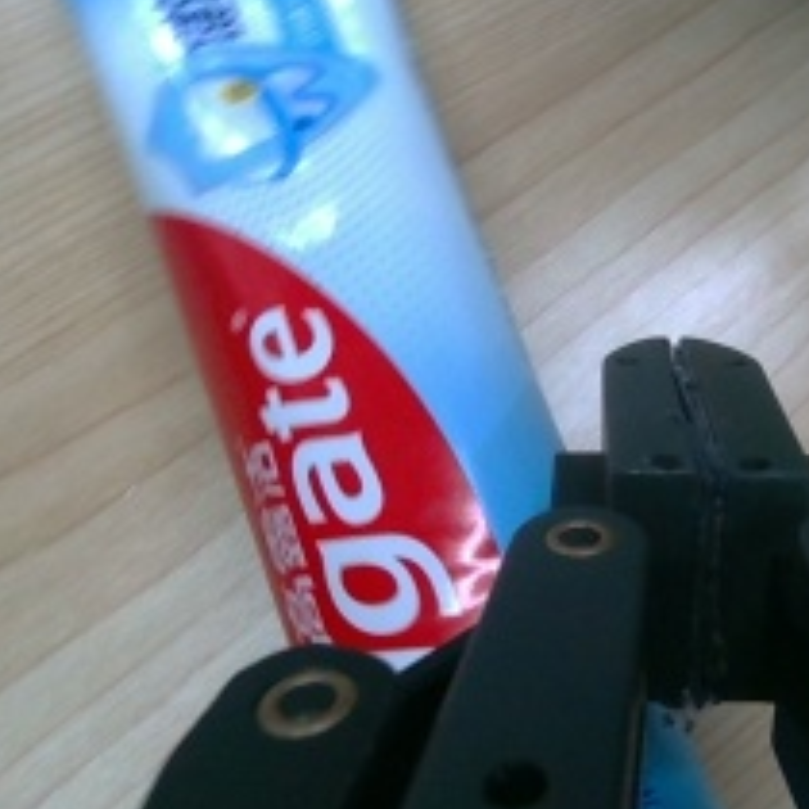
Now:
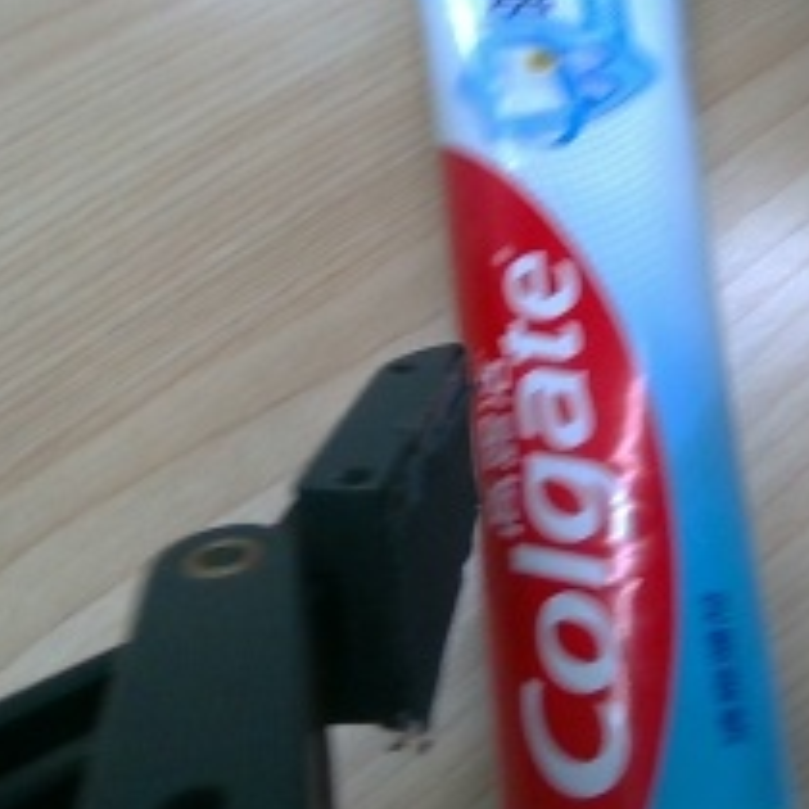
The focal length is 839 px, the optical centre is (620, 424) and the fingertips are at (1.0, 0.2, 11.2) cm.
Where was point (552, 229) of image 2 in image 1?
[287, 276]
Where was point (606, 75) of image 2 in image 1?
[318, 91]
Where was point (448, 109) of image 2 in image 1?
[146, 169]
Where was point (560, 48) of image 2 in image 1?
[259, 72]
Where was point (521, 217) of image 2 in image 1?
[250, 272]
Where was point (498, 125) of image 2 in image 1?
[204, 172]
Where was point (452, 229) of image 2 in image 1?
[181, 306]
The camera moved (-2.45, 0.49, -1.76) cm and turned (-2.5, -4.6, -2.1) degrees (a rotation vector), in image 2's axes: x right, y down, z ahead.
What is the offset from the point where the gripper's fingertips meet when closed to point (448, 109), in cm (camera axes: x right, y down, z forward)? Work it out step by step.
Same point in image 1: (146, 169)
Lens distortion: small
Corrected for the turn = (146, 169) rotated by (2.5, 4.6, 2.1) degrees = (235, 124)
Parallax in x = 235 - 448 = -213 px
Pixels from centre = 235 - 620 = -385 px
Depth = (focal length * move right - pixels from centre * move ahead) / parallax = (839 * (-2.45) - (-385) * (-1.76)) / (-213) = (-2055.55 - 677.6) / (-213) = -2733.15 / (-213) = 12.8 cm
Right of the camera = (x - centre x) * depth / focal length = (448 - 620) * 12.8 / 839 = -2.6 cm
Down from the camera = (y - centre y) * depth / focal length = (109 - 424) * 12.8 / 839 = -4.8 cm
From the fingertips = (right, down, depth) - fingertips = (-2.6, -4.8, 12.8) - (1.0, 0.2, 11.2) = (-3.6, -5.0, 1.6) cm
Would closing now pinch that exact spot? no
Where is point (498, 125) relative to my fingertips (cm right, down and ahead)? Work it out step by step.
Same point in image 1: (204, 172)
Lens distortion: small
Corrected for the turn = (204, 172) rotated by (2.5, 4.6, 2.1) degrees = (289, 128)
Parallax in x = 289 - 498 = -209 px
Pixels from centre = 289 - 620 = -331 px
Depth = (focal length * move right - pixels from centre * move ahead) / parallax = (839 * (-2.45) - (-331) * (-1.76)) / (-209) = (-2055.55 - 582.56) / (-209) = -2638.11 / (-209) = 12.6 cm
Right of the camera = (x - centre x) * depth / focal length = (498 - 620) * 12.6 / 839 = -1.8 cm
Down from the camera = (y - centre y) * depth / focal length = (125 - 424) * 12.6 / 839 = -4.5 cm
From the fingertips = (right, down, depth) - fingertips = (-1.8, -4.5, 12.6) - (1.0, 0.2, 11.2) = (-2.8, -4.7, 1.4) cm
Would closing now pinch that exact spot? no
